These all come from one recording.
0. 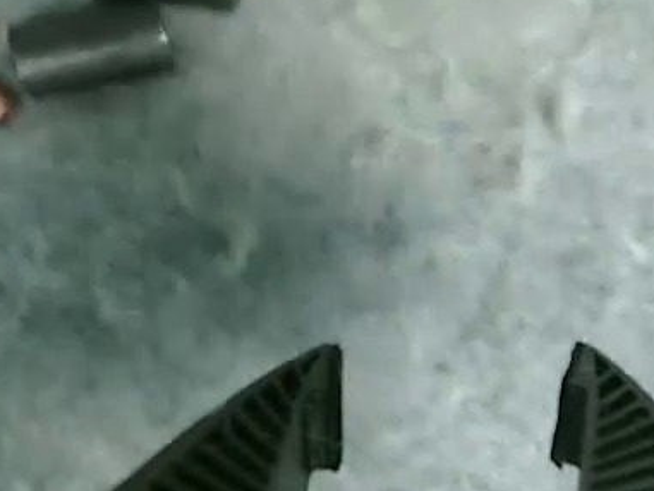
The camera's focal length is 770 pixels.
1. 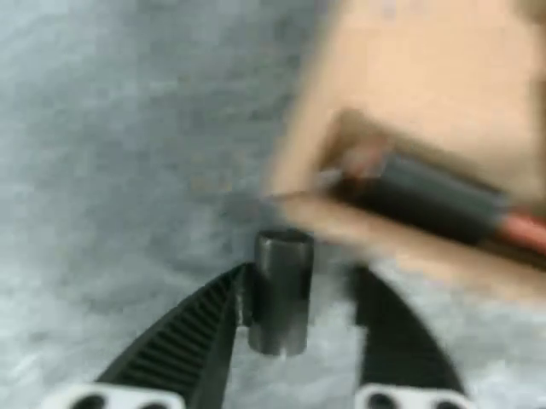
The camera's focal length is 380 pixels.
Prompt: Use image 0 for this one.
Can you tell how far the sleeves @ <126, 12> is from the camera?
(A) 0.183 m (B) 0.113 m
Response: A

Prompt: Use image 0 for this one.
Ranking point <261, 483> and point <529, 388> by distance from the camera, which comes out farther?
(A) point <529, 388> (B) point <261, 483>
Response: A

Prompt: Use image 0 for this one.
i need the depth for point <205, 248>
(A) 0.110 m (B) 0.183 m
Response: B

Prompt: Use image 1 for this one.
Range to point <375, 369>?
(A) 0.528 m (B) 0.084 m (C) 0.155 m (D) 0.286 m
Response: B

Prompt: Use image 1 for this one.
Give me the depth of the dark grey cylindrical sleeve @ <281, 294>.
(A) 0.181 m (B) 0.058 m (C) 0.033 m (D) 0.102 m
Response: D

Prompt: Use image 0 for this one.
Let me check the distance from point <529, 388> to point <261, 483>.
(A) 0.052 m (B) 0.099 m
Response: B

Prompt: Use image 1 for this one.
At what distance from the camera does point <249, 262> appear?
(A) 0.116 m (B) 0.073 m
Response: A

